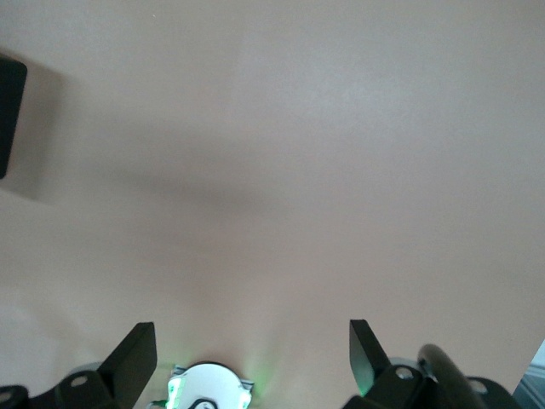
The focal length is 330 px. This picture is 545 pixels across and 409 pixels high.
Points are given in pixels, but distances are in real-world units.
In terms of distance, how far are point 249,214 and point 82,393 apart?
0.54 meters

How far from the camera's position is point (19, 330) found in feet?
2.37

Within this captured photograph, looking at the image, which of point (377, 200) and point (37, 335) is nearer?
point (377, 200)

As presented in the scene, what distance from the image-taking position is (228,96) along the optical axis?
1.885 ft

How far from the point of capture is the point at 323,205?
627 millimetres

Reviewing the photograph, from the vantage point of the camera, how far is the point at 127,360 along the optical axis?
0.12 meters

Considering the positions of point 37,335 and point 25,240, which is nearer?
point 25,240

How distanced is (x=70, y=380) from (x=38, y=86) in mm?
647

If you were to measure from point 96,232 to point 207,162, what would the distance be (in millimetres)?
270

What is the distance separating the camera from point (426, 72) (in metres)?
0.56

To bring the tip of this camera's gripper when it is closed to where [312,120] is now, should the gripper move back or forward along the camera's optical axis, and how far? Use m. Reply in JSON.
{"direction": "forward", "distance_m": 0.419}

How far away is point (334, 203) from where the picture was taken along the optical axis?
62.5cm

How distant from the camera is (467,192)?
2.010 feet

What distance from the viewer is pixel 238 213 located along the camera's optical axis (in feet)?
2.08

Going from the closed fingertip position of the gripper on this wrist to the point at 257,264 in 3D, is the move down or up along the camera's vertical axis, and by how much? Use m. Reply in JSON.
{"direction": "down", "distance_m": 0.059}

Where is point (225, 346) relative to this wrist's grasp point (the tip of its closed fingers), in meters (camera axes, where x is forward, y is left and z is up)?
(0.560, 0.098, -0.250)

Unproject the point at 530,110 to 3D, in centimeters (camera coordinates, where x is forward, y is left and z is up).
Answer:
(56.8, -44.5, 16.6)

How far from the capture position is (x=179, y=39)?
21.65 inches

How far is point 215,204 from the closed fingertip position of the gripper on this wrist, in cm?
48.3

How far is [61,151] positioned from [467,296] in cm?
84.8

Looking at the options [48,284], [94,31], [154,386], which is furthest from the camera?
[154,386]

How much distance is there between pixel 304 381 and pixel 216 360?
205 mm

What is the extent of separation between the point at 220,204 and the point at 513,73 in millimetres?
560

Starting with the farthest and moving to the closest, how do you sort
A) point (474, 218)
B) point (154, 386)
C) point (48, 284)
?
point (154, 386), point (48, 284), point (474, 218)

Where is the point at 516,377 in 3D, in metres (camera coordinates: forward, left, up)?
(0.728, -0.539, -0.381)

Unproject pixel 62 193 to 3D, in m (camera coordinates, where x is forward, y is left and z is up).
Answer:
(0.632, 0.410, 0.023)

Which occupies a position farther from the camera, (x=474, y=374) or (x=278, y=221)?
(x=474, y=374)
